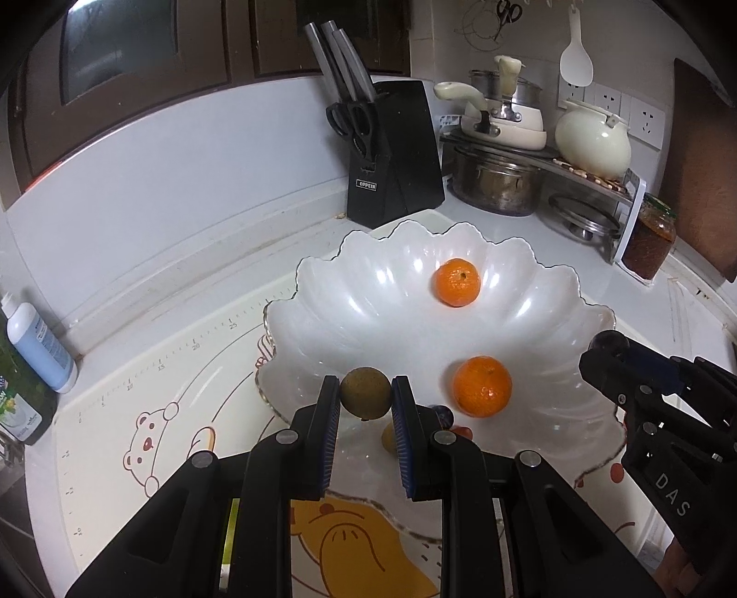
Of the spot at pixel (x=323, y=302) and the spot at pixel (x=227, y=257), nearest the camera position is the spot at pixel (x=323, y=302).
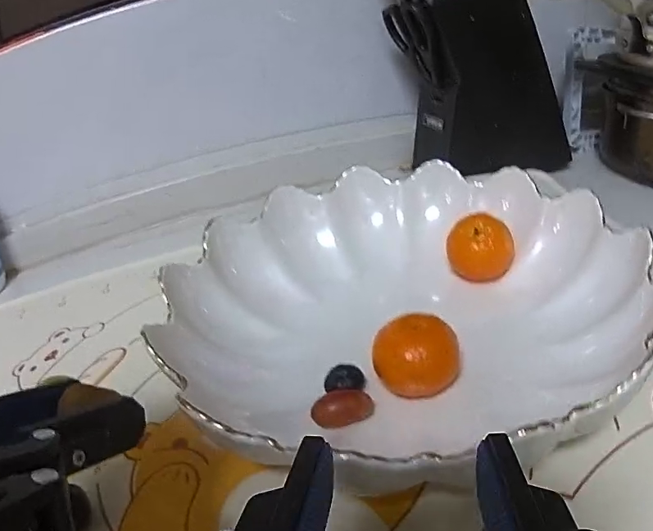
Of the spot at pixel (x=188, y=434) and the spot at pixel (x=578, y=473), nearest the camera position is the spot at pixel (x=578, y=473).
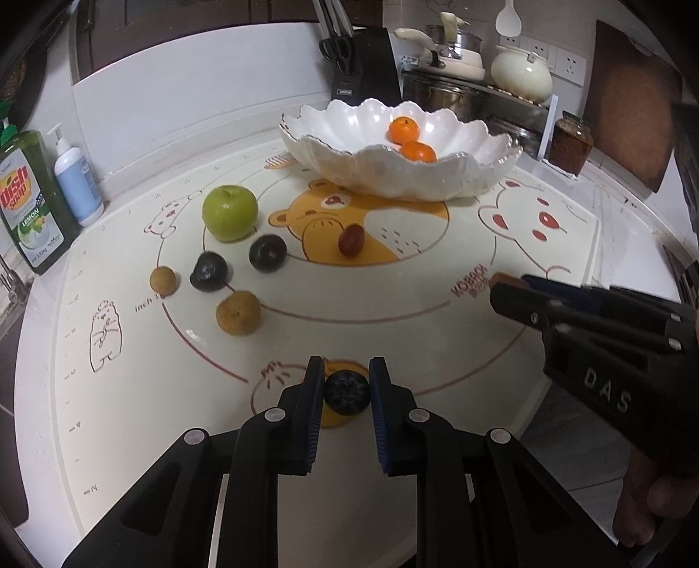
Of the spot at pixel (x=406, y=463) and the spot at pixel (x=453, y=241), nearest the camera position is the spot at pixel (x=406, y=463).
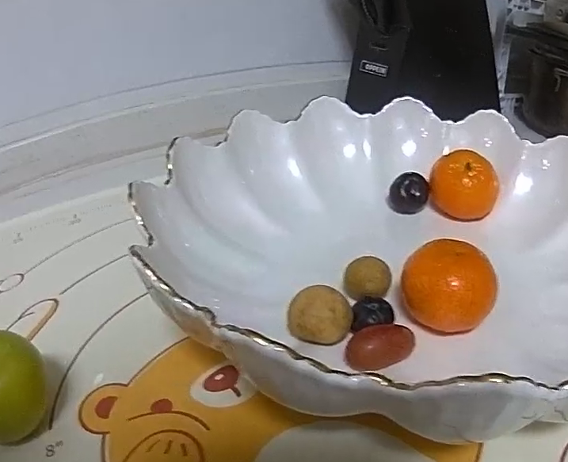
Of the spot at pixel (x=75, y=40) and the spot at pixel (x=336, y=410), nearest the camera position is the spot at pixel (x=336, y=410).
